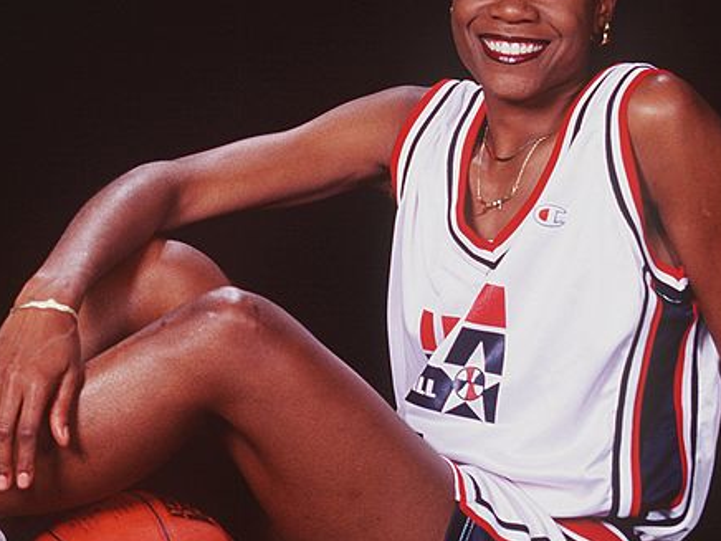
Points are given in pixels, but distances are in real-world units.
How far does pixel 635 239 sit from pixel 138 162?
5.36ft

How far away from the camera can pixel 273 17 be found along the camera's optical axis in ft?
10.9

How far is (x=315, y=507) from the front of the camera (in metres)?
1.95

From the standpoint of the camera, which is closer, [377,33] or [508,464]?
[508,464]

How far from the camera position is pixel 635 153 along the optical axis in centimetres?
206

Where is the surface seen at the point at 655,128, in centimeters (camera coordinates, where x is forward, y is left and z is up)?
(203, -36, 18)

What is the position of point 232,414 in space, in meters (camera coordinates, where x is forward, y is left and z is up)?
(1.92, 0.15, -0.17)

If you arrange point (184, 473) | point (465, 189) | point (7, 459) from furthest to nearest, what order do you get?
point (184, 473)
point (465, 189)
point (7, 459)

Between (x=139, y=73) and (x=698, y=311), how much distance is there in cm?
162

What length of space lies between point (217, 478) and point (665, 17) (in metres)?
1.25

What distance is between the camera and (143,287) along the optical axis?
2243 millimetres

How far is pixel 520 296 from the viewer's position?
2131 mm

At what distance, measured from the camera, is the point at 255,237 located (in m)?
3.41

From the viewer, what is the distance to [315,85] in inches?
132

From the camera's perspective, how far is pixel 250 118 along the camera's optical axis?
11.0 feet

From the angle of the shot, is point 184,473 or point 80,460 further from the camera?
point 184,473

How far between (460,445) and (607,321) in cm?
26

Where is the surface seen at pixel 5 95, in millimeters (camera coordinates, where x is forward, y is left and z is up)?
(3441, 773, 384)

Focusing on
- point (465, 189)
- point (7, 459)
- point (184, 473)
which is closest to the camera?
point (7, 459)

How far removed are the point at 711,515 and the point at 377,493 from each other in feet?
4.33

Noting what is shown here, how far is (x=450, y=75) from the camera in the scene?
3.41 meters

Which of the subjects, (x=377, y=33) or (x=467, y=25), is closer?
(x=467, y=25)

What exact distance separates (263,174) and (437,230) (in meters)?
0.30
